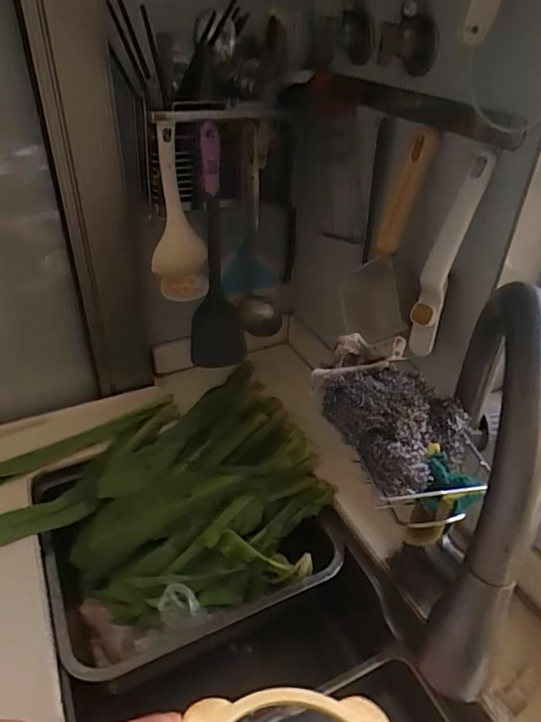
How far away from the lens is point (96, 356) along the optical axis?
86.1cm

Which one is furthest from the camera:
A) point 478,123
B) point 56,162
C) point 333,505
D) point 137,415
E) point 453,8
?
point 137,415

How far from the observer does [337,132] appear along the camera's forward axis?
674 mm

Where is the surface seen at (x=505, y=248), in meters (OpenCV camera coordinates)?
(0.238, -0.114, 0.514)

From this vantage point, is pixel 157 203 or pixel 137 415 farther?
pixel 137 415

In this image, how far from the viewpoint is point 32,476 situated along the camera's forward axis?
2.299 feet

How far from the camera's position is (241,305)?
2.551ft

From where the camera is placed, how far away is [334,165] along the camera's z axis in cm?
71.4

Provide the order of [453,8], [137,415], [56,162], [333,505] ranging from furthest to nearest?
[137,415] > [333,505] > [56,162] > [453,8]

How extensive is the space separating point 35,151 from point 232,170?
4.305 feet

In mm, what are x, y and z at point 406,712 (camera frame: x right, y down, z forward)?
(155, 400, 579)

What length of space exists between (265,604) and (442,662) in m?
0.33

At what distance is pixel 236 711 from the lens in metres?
0.42

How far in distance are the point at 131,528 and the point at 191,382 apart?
27.3cm

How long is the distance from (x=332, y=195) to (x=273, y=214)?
0.10 meters

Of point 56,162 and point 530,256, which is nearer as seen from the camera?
point 530,256

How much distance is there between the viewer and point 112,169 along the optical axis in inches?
28.11

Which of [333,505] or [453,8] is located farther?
[333,505]

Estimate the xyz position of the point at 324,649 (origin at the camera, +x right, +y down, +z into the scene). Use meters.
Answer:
(0.073, 0.391, 0.690)

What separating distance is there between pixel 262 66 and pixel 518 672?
29.24 inches

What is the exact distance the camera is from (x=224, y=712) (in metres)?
0.42

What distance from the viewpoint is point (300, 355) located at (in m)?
0.96

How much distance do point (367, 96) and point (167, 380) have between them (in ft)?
1.73
